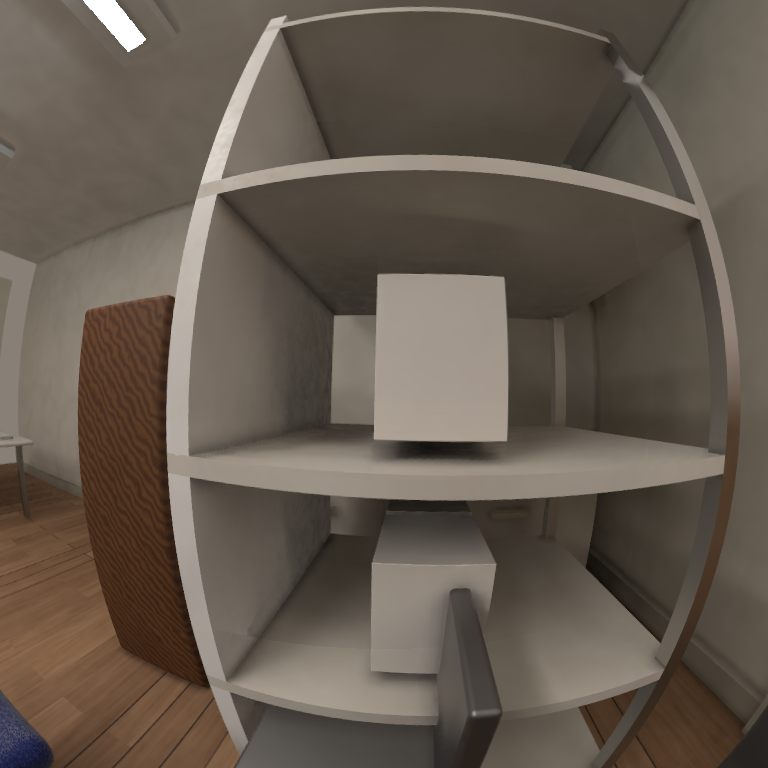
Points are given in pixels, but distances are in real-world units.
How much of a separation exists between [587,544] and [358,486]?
5.544 feet

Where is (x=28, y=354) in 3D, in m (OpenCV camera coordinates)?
(-4.833, -0.401, 2.736)

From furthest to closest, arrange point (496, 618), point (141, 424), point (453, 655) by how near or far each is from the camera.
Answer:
point (141, 424) → point (496, 618) → point (453, 655)

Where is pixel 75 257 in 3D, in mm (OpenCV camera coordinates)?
(-3789, -1554, 2699)

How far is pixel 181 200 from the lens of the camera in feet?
8.023

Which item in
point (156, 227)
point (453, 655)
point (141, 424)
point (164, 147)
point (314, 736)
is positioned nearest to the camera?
point (453, 655)

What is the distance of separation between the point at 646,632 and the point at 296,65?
189.2 cm

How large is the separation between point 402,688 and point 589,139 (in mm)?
2923

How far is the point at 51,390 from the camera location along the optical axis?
263.0 cm

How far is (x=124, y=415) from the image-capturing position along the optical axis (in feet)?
2.877

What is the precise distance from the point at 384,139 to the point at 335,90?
315 mm

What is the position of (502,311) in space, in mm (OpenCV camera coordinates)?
(199, -122, 534)

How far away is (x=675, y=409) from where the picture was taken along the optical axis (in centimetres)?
124.9

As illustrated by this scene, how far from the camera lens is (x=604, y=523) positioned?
1.828 metres

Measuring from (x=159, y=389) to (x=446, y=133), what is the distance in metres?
1.354

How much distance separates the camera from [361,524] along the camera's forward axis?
5.185ft

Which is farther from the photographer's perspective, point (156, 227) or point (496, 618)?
point (156, 227)

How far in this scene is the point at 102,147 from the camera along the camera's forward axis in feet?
4.741

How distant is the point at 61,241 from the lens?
2.533m

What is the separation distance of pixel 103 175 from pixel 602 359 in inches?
167.23

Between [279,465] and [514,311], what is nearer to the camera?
[279,465]

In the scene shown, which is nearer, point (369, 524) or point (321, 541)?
point (321, 541)

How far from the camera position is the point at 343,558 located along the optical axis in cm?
114.5
